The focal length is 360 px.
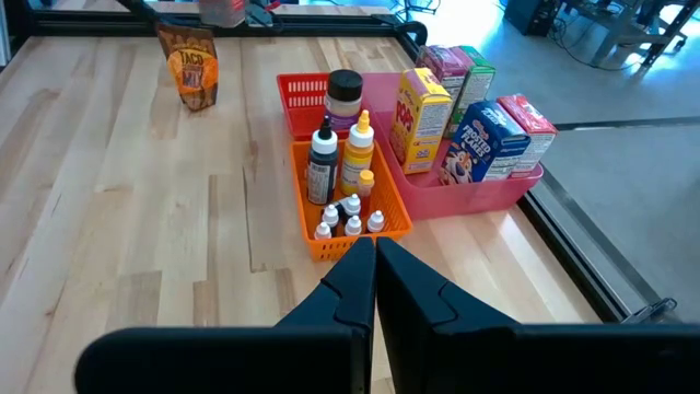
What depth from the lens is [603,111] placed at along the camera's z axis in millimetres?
2420

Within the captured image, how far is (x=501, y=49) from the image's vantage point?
2.905 m

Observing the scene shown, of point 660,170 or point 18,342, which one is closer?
point 18,342

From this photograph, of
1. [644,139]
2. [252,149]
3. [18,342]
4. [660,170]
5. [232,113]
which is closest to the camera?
[18,342]

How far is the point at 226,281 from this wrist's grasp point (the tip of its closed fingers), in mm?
299

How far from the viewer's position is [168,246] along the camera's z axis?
38.6cm

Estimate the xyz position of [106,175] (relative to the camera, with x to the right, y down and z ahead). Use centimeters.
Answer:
(-30.3, -2.5, 44.3)

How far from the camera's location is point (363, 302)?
0.066 m

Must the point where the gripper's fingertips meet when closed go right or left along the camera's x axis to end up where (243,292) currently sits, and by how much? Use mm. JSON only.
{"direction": "left", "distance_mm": 116}

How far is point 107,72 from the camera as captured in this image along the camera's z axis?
1.943 ft

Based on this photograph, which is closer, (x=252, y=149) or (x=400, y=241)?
(x=400, y=241)

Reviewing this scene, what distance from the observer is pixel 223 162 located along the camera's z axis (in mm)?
483

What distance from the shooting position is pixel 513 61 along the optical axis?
9.100 ft

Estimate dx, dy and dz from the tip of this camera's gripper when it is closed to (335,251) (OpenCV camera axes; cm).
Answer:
(-2.3, 4.0, 26.6)

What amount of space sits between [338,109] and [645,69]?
12.146 ft

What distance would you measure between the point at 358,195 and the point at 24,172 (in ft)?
1.344

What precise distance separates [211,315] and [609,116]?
9.441 ft

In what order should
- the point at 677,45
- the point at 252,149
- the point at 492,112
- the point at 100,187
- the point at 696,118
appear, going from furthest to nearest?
the point at 677,45, the point at 696,118, the point at 252,149, the point at 100,187, the point at 492,112

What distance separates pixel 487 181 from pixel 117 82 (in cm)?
58.9

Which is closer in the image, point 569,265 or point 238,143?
point 569,265

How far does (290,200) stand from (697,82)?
393.8 centimetres

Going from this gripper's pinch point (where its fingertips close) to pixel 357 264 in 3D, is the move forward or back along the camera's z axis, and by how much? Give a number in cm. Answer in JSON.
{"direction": "back", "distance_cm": 2.5}

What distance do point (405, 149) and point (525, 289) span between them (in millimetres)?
224

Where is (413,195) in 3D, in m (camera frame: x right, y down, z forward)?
(0.076, -0.001, 0.407)

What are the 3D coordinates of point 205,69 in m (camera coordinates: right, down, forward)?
(-0.205, -0.182, 0.510)

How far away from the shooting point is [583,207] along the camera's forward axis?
175.9 cm

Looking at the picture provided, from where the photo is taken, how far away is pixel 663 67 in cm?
302.6
